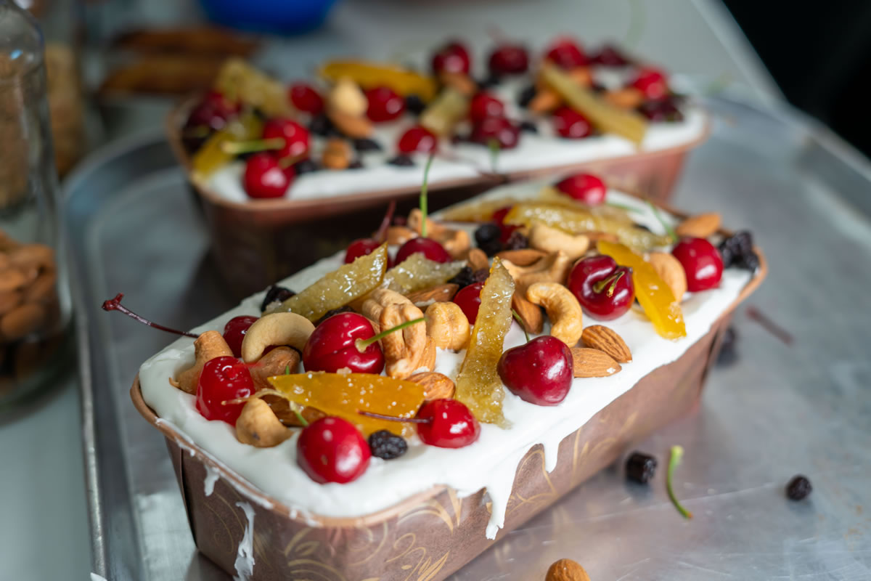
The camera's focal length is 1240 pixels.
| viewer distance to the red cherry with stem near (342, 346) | 374 millimeters. |
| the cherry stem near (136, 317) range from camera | 389 millimeters. |
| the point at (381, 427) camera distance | 363 millimeters. |
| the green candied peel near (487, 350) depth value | 391 millimeters. |
